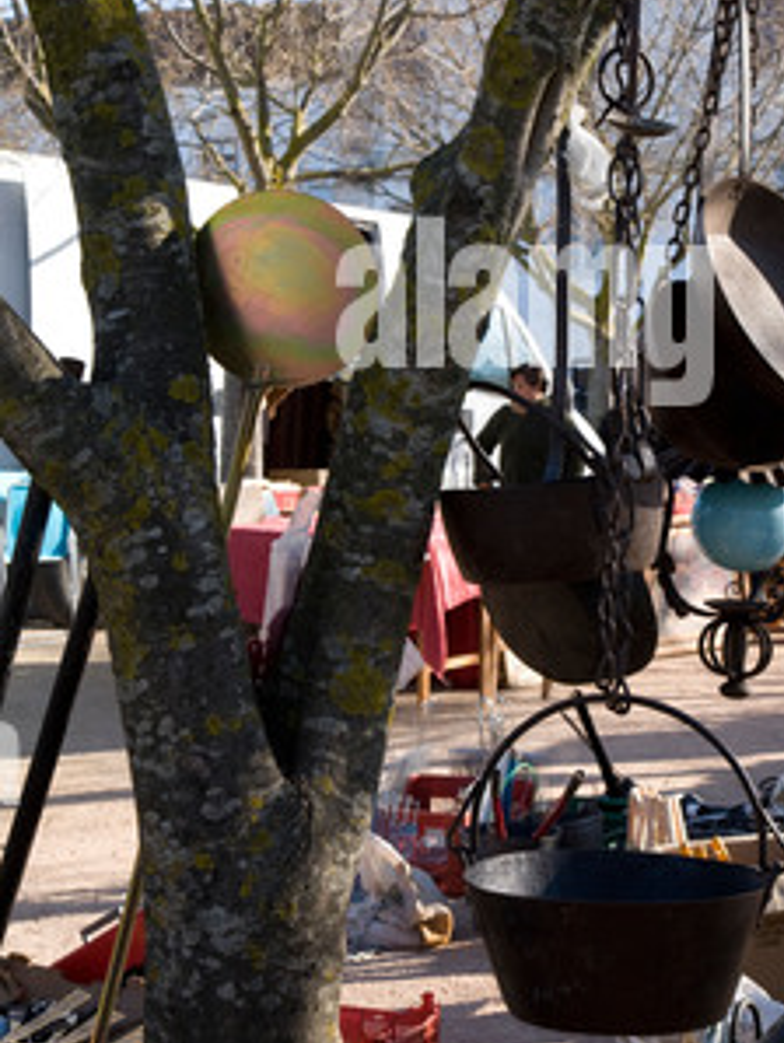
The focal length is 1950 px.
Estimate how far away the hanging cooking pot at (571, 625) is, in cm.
322.3
